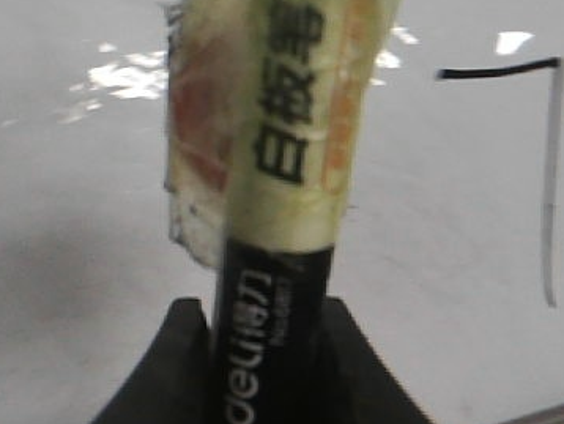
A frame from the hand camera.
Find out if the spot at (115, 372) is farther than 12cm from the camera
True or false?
True.
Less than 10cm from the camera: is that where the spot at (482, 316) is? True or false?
False.
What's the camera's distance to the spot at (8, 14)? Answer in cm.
Approximately 17.2cm.
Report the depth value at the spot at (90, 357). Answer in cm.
Approximately 20.1cm.
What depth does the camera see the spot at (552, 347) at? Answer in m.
Approximately 0.271m.
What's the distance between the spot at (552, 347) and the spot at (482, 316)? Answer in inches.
Approximately 1.3in.
